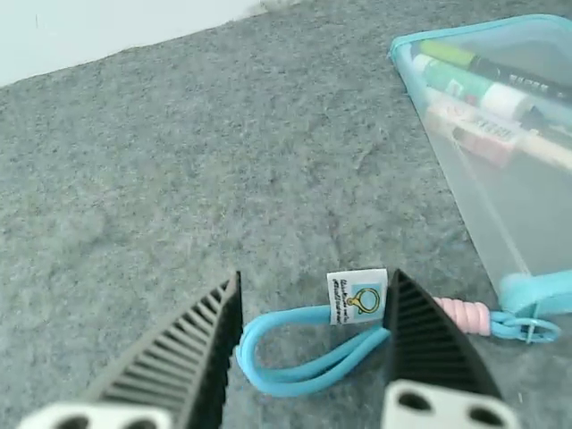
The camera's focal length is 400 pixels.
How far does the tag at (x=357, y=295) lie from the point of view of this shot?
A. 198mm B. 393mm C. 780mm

A

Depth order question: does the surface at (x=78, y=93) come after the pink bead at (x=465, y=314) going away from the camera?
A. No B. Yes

B

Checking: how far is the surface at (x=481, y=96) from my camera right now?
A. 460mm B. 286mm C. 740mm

B

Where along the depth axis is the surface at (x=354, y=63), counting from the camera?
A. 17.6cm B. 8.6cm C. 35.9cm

C

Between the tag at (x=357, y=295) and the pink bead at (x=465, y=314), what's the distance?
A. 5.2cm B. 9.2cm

A

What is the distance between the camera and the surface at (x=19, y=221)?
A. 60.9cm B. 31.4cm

B

